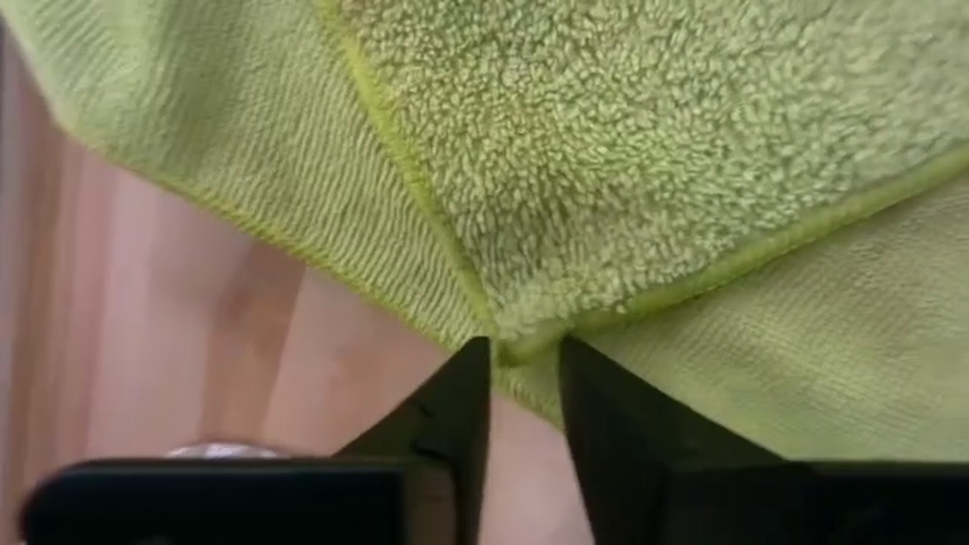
[request] How far is the towel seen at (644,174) laterally from where the fingertips are? Answer in cm. Tell me briefly.
[reply] 2.1 centimetres to the right.
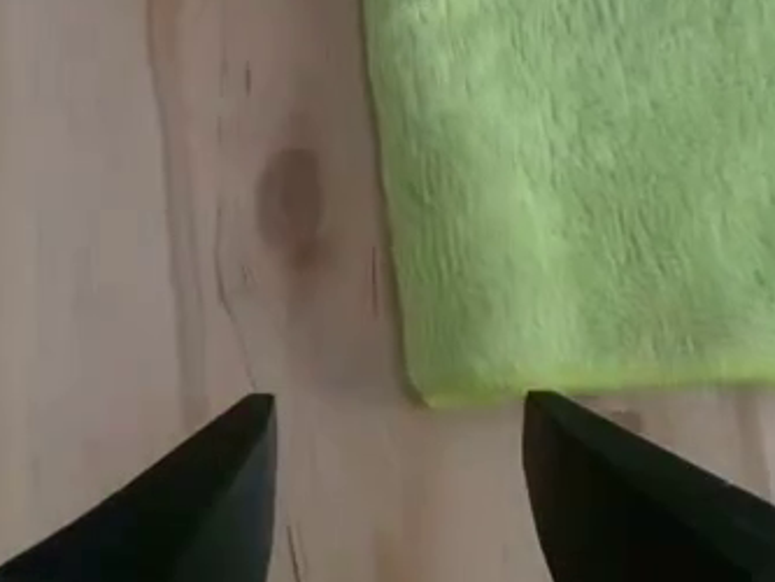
[request] How far is the lime green microfiber towel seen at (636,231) laterally from where the fingertips are? Answer in cm. Tell me briefly.
[reply] 7.2 centimetres to the right.
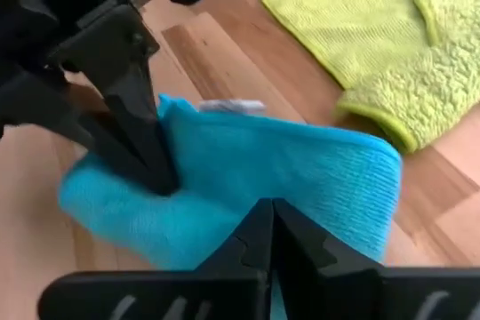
[request] How far is the green towel seen at (364,36) laterally from where the fingertips are? Answer in cm. Tell me briefly.
[reply] 7.4 centimetres to the right.
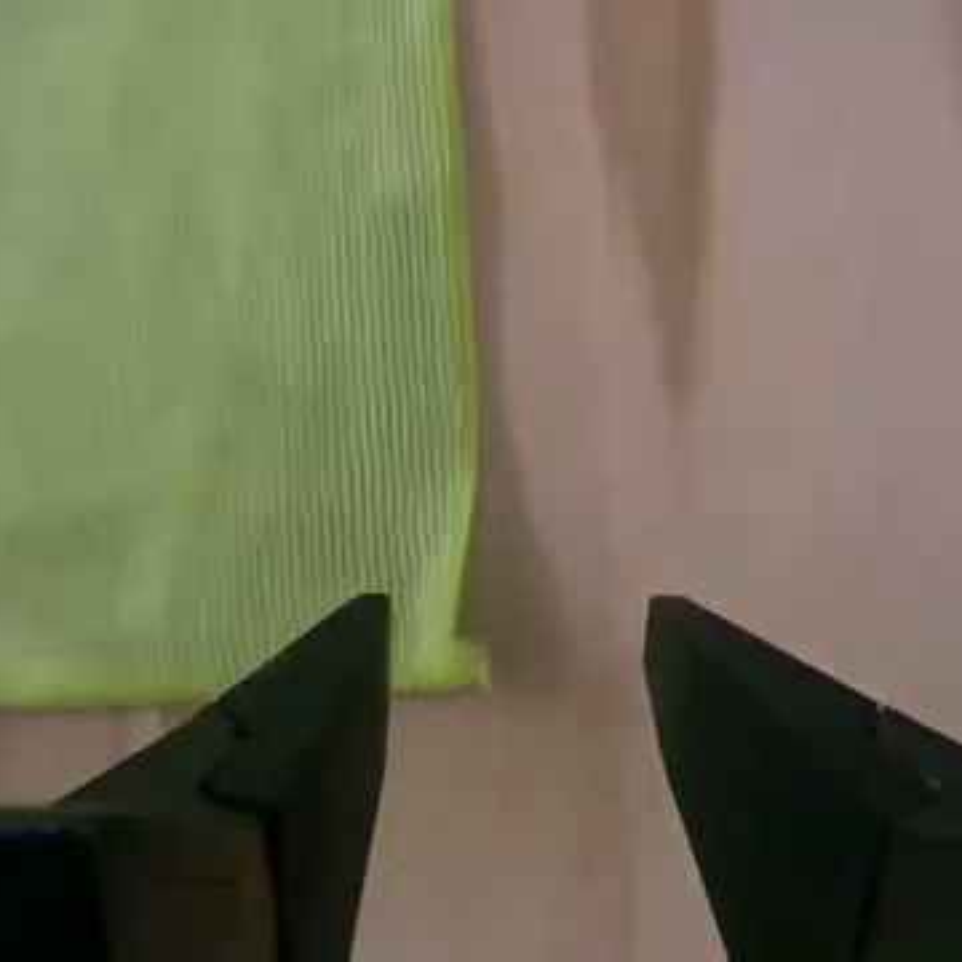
[request] How far is the lime green towel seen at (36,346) laterally from where the fingertips are? Answer in cm. Tell me briefly.
[reply] 9.6 centimetres to the left.
